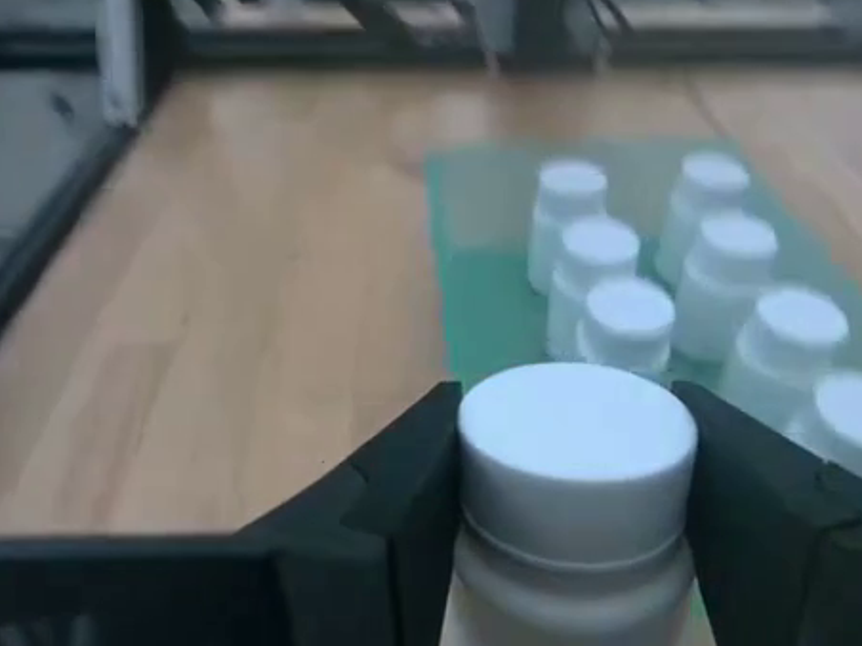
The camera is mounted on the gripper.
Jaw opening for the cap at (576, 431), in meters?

0.030 m

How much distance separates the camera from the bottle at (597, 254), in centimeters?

27.6 cm

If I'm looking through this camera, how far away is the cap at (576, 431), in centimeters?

8.4 cm

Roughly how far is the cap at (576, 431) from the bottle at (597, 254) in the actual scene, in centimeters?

19.9 cm

